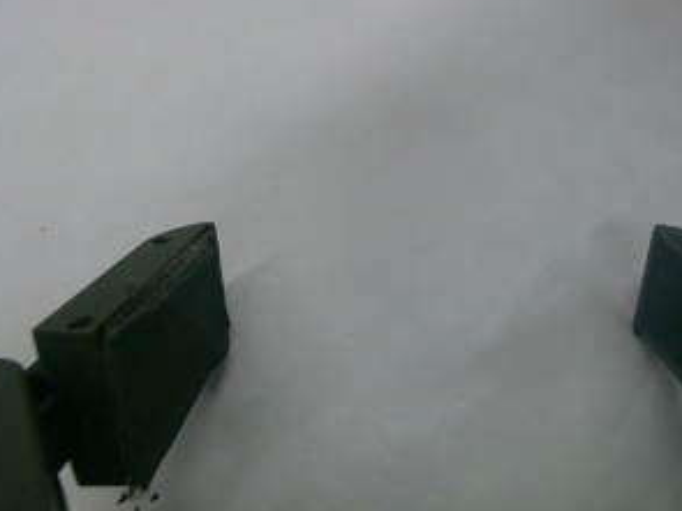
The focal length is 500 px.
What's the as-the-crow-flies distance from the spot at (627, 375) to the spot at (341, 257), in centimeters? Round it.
Approximately 6 centimeters.

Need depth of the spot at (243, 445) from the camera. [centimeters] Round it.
That's 10 centimeters.

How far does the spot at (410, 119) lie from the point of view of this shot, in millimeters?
Somewhere near 125 millimeters.

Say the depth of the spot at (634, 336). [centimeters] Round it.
That's 10 centimeters.

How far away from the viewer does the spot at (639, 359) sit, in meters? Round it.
Looks like 0.09 meters.

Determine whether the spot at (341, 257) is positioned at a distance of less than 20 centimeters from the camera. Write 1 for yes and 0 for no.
1

